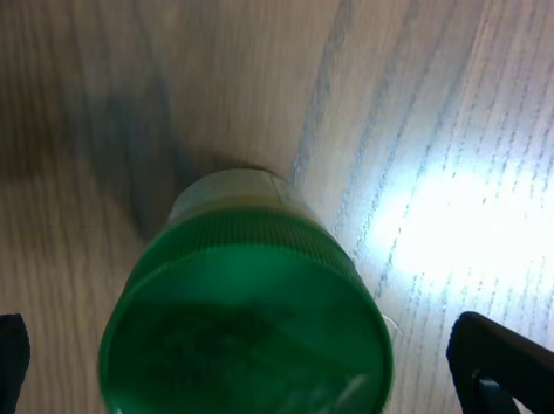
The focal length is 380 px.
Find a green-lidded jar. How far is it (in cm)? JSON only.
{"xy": [245, 338], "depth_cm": 7.9}
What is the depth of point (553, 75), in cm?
14.8
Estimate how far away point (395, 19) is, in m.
0.142
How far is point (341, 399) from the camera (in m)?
0.084
